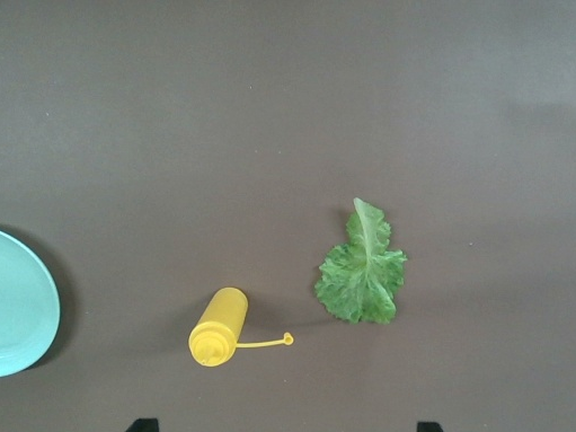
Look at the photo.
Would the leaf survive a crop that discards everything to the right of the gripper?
no
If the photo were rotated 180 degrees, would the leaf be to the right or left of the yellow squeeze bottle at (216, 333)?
left
